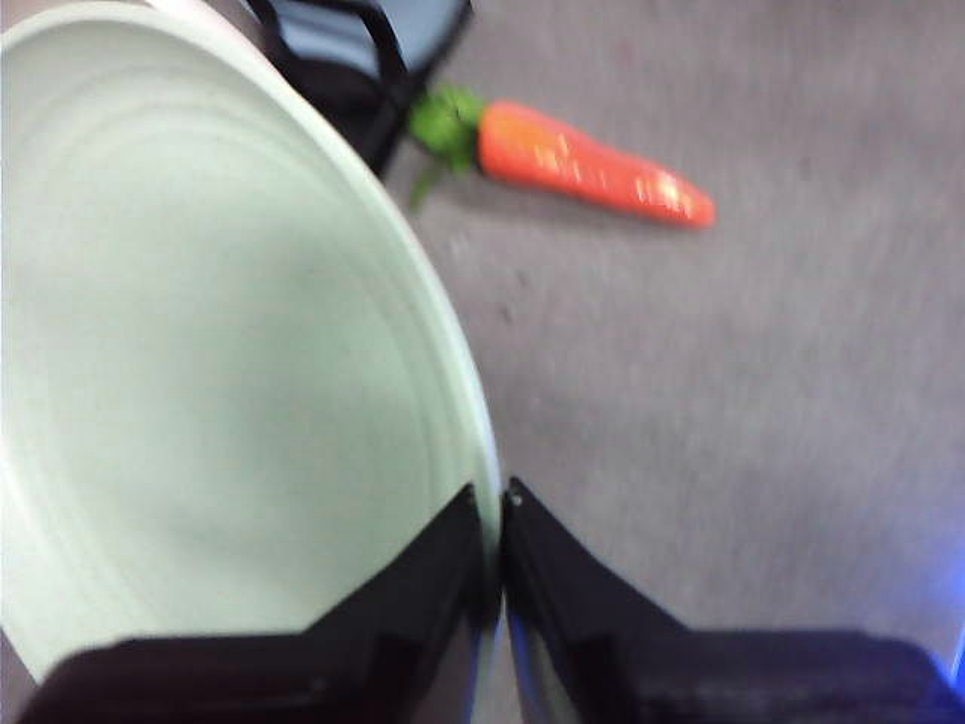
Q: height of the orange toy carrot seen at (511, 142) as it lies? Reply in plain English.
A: Its top is 1.5 inches up.
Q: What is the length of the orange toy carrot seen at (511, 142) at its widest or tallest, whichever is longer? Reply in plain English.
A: About 7.3 inches.
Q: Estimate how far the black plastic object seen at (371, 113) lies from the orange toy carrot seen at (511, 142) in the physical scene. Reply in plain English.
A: Roughly 4.6 inches in a straight line.
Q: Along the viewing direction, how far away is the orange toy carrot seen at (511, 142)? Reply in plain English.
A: I'd estimate 15.8 inches.
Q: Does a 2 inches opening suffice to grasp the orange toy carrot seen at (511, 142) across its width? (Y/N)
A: Y
